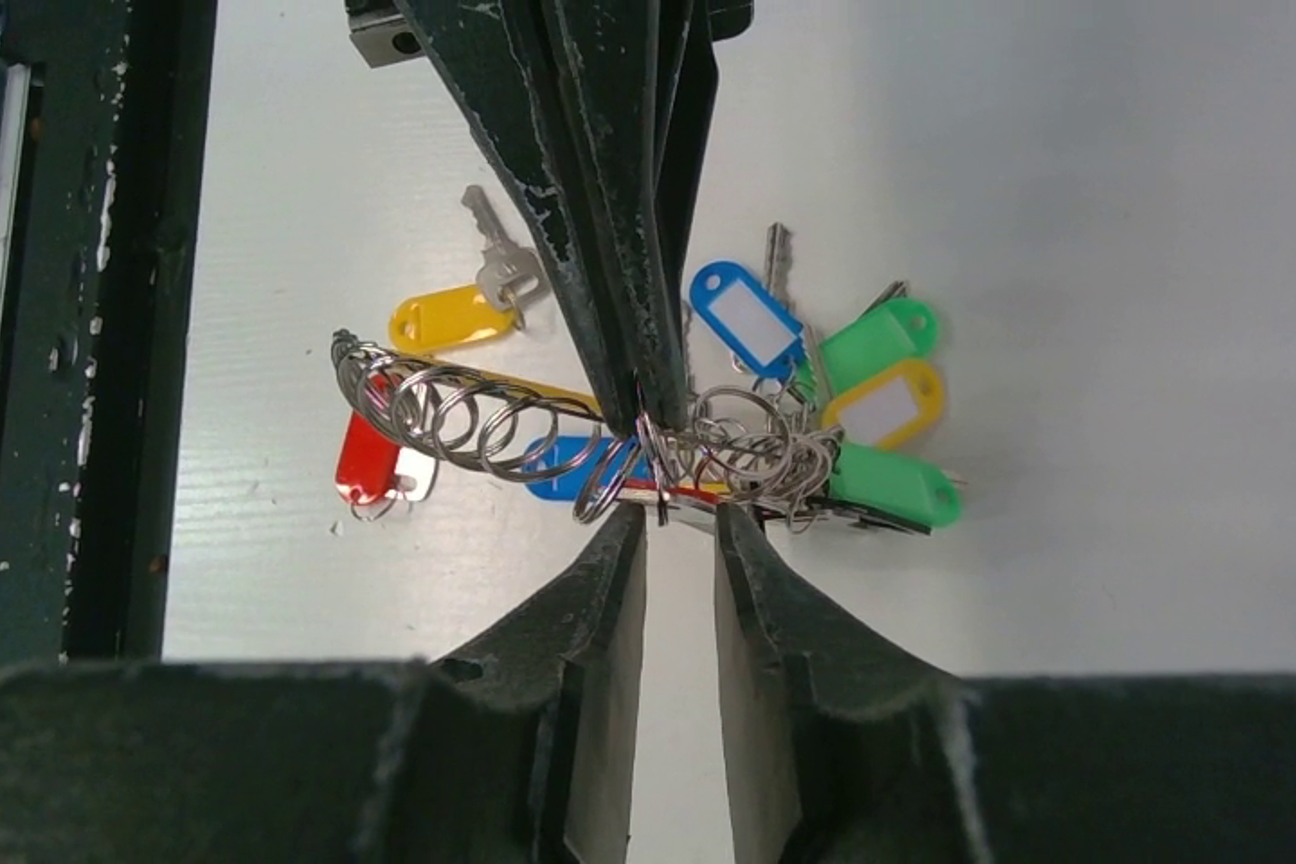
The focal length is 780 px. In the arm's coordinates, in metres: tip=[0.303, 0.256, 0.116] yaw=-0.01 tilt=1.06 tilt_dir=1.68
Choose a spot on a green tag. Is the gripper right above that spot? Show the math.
Green tag: pixel (890, 481)
Where the gripper would land: (746, 533)
Gap right in the picture: about 0.045 m
Gap up in the picture: about 0.014 m
Picture right, in the arm's axes = (cos(yaw), sin(yaw)) = (cos(-0.01), sin(-0.01)) = (1.000, -0.010)
Picture up, in the arm's axes = (-sin(yaw), cos(yaw)) = (0.010, 1.000)
Move = gap right * picture right + gap up * picture up = 0.045 * (1.000, -0.010) + 0.014 * (0.010, 1.000) = (0.045, 0.014) m
Target = tip + move = (0.303, 0.256) + (0.045, 0.014) = (0.348, 0.270) m
Length of the move = sqrt(0.045^2 + 0.014^2) = 0.047 m
Lined up (within 0.02 m)? 0.047 >= 0.02, so no
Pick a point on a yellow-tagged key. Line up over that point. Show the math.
Yellow-tagged key: pixel (890, 405)
Where the gripper would land: (746, 533)
Gap right in the picture: about 0.048 m
Gap up in the picture: about 0.039 m
Picture right, in the arm's axes = (cos(yaw), sin(yaw)) = (cos(-0.01), sin(-0.01)) = (1.000, -0.010)
Picture up, in the arm's axes = (-sin(yaw), cos(yaw)) = (0.010, 1.000)
Move = gap right * picture right + gap up * picture up = 0.048 * (1.000, -0.010) + 0.039 * (0.010, 1.000) = (0.048, 0.039) m
Target = tip + move = (0.303, 0.256) + (0.048, 0.039) = (0.351, 0.295) m
Length of the move = sqrt(0.048^2 + 0.039^2) = 0.062 m
Lined up already (within 0.02 m)? 0.062 >= 0.02, so no
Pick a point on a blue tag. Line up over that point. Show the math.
Blue tag: pixel (751, 323)
Where the gripper would land: (746, 533)
Gap right in the picture: about 0.003 m
Gap up in the picture: about 0.070 m
Picture right, in the arm's axes = (cos(yaw), sin(yaw)) = (cos(-0.01), sin(-0.01)) = (1.000, -0.010)
Picture up, in the arm's axes = (-sin(yaw), cos(yaw)) = (0.010, 1.000)
Move = gap right * picture right + gap up * picture up = 0.003 * (1.000, -0.010) + 0.070 * (0.010, 1.000) = (0.004, 0.070) m
Target = tip + move = (0.303, 0.256) + (0.004, 0.070) = (0.307, 0.326) m
Length of the move = sqrt(0.004^2 + 0.070^2) = 0.070 m
Lined up already (within 0.02 m)? 0.070 >= 0.02, so no
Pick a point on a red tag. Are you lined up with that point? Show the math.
Red tag: pixel (369, 486)
Where the gripper would land: (746, 533)
Gap right in the picture: about -0.134 m
Gap up in the picture: about 0.018 m
Picture right, in the arm's axes = (cos(yaw), sin(yaw)) = (cos(-0.01), sin(-0.01)) = (1.000, -0.010)
Picture up, in the arm's axes = (-sin(yaw), cos(yaw)) = (0.010, 1.000)
Move = gap right * picture right + gap up * picture up = -0.134 * (1.000, -0.010) + 0.018 * (0.010, 1.000) = (-0.134, 0.019) m
Target = tip + move = (0.303, 0.256) + (-0.134, 0.019) = (0.169, 0.275) m
Length of the move = sqrt((-0.134)^2 + 0.019^2) = 0.135 m
Lined up (within 0.02 m)? 0.135 >= 0.02, so no
